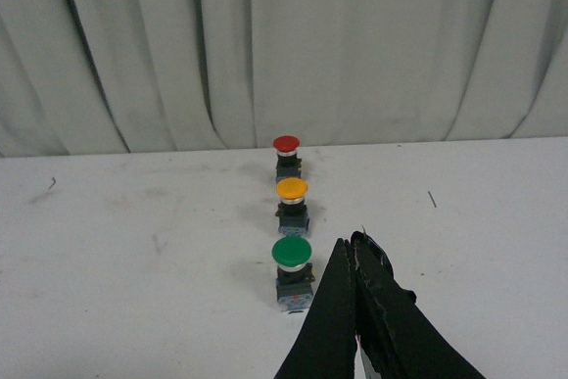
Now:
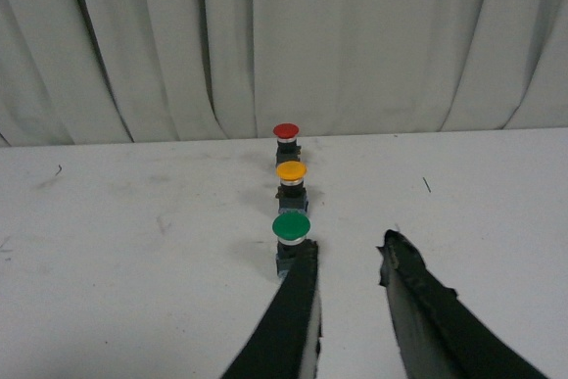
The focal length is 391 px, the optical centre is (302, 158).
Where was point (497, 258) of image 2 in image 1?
[506, 280]
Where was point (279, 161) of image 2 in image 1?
[279, 175]
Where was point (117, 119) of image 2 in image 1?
[112, 130]
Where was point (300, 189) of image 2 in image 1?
[300, 207]
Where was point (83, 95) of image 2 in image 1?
[77, 105]
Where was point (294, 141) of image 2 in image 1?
[294, 154]
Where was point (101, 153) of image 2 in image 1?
[96, 164]
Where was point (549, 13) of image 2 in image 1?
[560, 20]
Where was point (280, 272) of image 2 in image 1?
[281, 298]
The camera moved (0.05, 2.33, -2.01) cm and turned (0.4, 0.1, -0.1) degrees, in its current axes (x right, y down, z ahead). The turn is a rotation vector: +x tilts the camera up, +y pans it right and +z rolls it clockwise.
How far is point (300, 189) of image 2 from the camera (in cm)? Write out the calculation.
Same point in image 1: (300, 207)
Lens distortion: small
Without the rotation = (300, 207) rotated by (-0.4, -0.1, 0.1) degrees = (299, 210)
Shift in y = 210 − 189 = 21 px
Pixels from centre = 210 − 158 = 52 px
Depth = (focal length × move down − pixels from centre × move ahead) ÷ shift = (391 × 2.33 − 52 × (-2.01)) ÷ 21 = (911.03 − (-104.52)) ÷ 21 = 1015.55 ÷ 21 = 48.4 cm
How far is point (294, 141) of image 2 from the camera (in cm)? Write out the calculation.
Same point in image 1: (294, 154)
Lens distortion: small
Without the rotation = (294, 154) rotated by (-0.4, -0.1, 0.1) degrees = (293, 157)
Shift in y = 157 − 141 = 16 px
Pixels from centre = 157 − 158 = -1 px
Depth = (focal length × move down − pixels from centre × move ahead) ÷ shift = (391 × 2.33 − (-1) × (-2.01)) ÷ 16 = (911.03 − 2.01) ÷ 16 = 909.02 ÷ 16 = 56.8 cm
